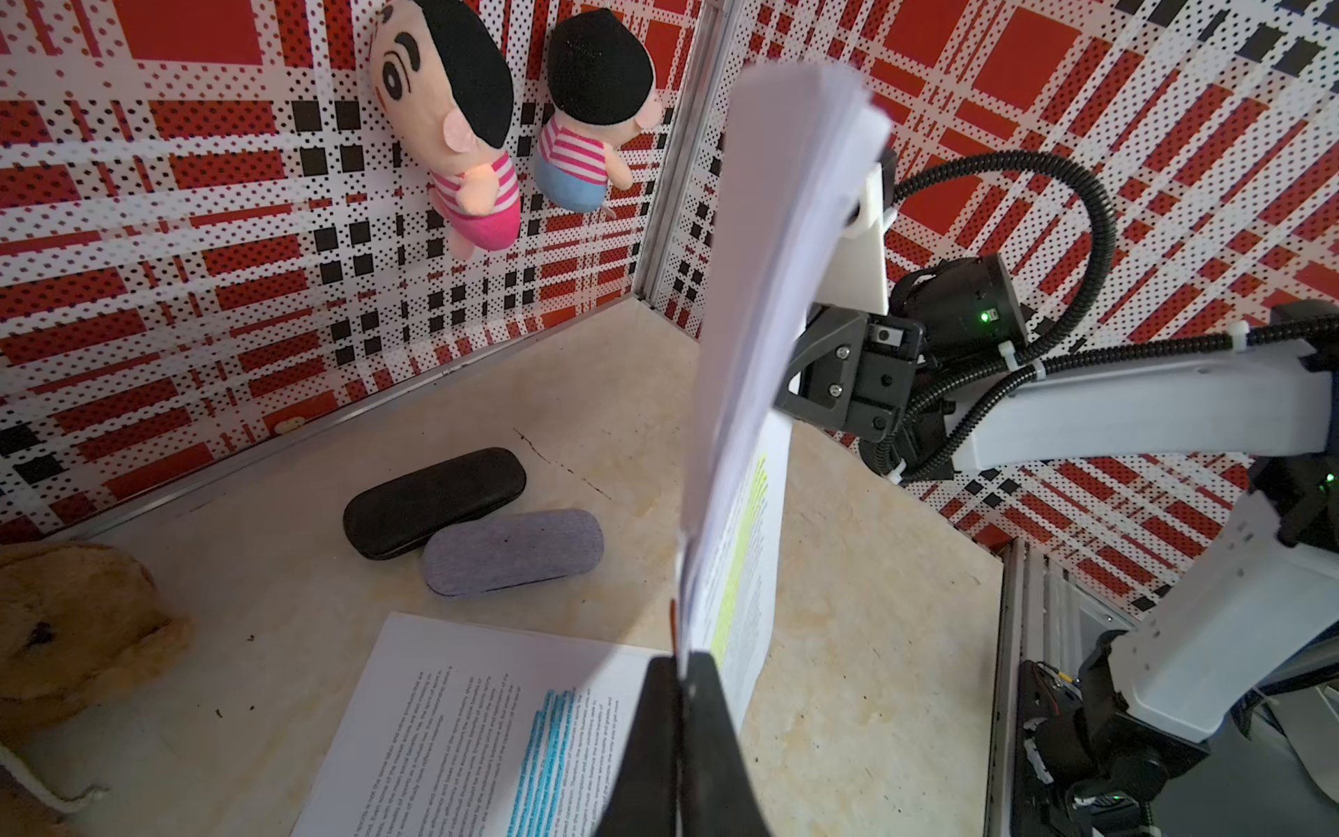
If someone blew on the brown teddy bear from the side facing away from the middle of the photo, which way would it drift in the image, right or left?
(a) left (b) right
(b)
What sign is the brown teddy bear's horizontal offset from centre if rightward counts as positive, positive or negative?
(a) negative (b) positive
(a)
If someone blew on the black case at column 467, row 486 from the side facing the middle of the photo, which way would it drift in the image, right or left?
(a) right (b) left
(b)
Pulling the black case at column 467, row 486 to centre it in the picture: is the leading edge its left or right side?
(a) right (b) left
(a)
